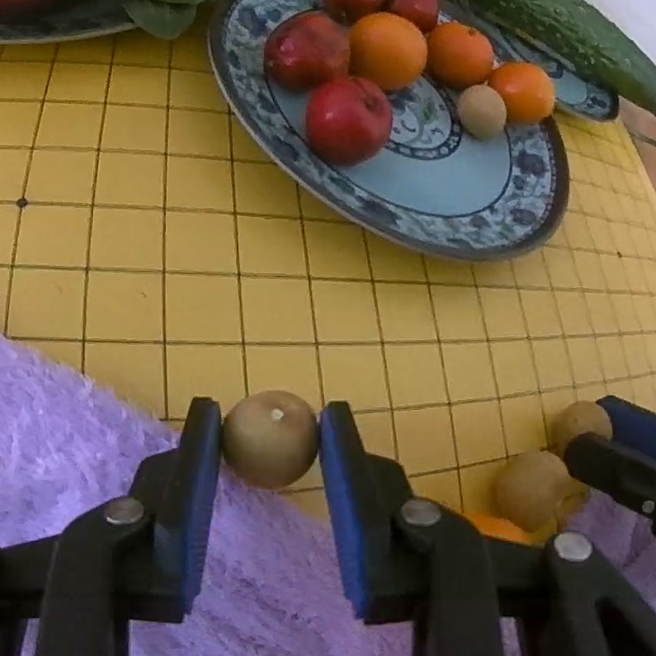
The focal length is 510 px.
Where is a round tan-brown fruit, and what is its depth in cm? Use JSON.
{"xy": [269, 431], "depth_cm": 11.1}
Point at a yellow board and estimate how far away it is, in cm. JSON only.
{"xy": [86, 196], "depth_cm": 15.5}
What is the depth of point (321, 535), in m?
0.127
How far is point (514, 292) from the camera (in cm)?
19.1
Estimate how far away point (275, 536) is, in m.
0.122
